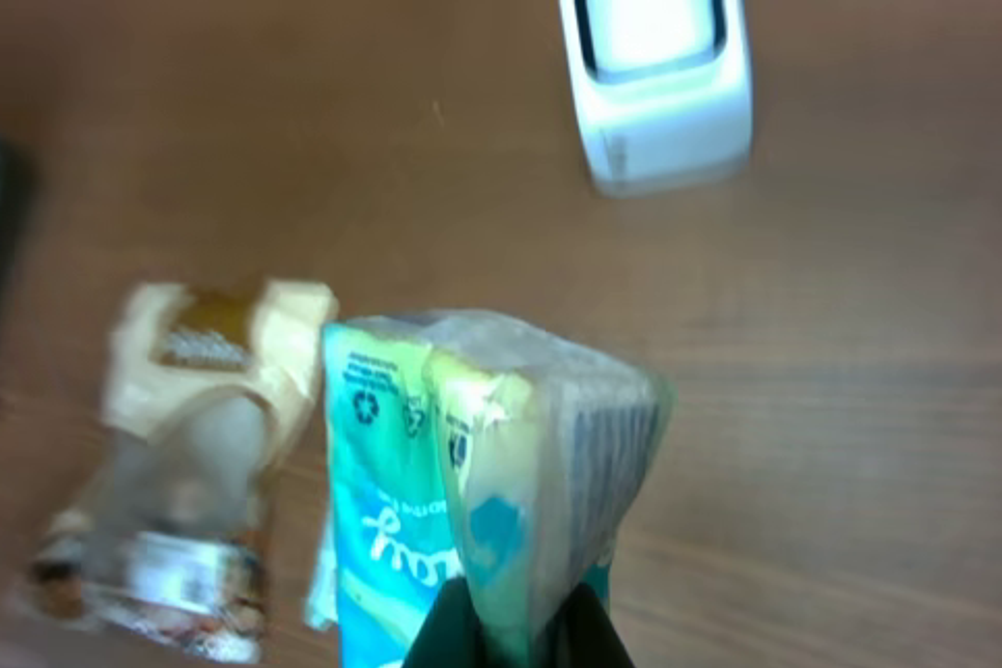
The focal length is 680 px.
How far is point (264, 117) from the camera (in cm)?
48.1
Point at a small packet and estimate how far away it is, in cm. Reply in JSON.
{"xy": [146, 567], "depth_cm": 37.8}
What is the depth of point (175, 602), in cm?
37.8
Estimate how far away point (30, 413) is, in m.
0.48
